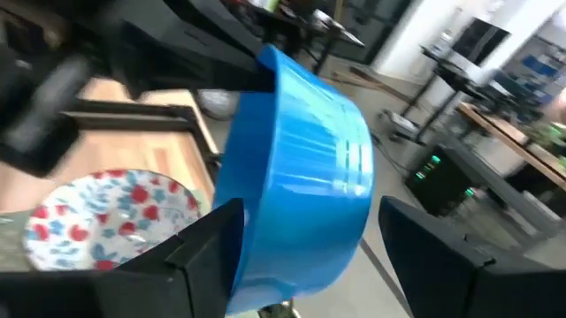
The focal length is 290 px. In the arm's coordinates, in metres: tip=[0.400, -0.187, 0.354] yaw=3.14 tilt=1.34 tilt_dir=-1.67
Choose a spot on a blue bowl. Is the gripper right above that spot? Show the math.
Blue bowl: at (297, 169)
Where the gripper would land: (316, 209)
Gap right in the picture ~ -0.015 m
Gap up in the picture ~ -0.003 m
Picture right, in the arm's axes = (cos(yaw), sin(yaw)) = (cos(3.14), sin(3.14)) = (-1.000, 0.002)
Picture up, in the arm's axes = (-sin(yaw), cos(yaw)) = (-0.002, -1.000)
Move = gap right * picture right + gap up * picture up = -0.015 * (-1.000, 0.002) + (-0.003) * (-0.002, -1.000) = (0.015, 0.003) m
Goal = tip + move = (0.400, -0.187) + (0.015, 0.003) = (0.415, -0.184) m
Distance to move = sqrt(0.015**2 + 0.003**2) = 0.015 m
Lined up (within 0.02 m)? 0.015 < 0.02, so yes
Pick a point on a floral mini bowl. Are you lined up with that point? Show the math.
Floral mini bowl: at (112, 213)
Where the gripper would land: (316, 209)
Gap right in the picture ~ -0.119 m
Gap up in the picture ~ 0.115 m
Picture right, in the arm's axes = (cos(yaw), sin(yaw)) = (cos(3.14), sin(3.14)) = (-1.000, 0.002)
Picture up, in the arm's axes = (-sin(yaw), cos(yaw)) = (-0.002, -1.000)
Move = gap right * picture right + gap up * picture up = -0.119 * (-1.000, 0.002) + 0.115 * (-0.002, -1.000) = (0.119, -0.115) m
Goal = tip + move = (0.400, -0.187) + (0.119, -0.115) = (0.519, -0.302) m
Distance to move = sqrt(0.119**2 + (-0.115)**2) = 0.165 m
Lined up (within 0.02 m)? 0.165 >= 0.02, so no
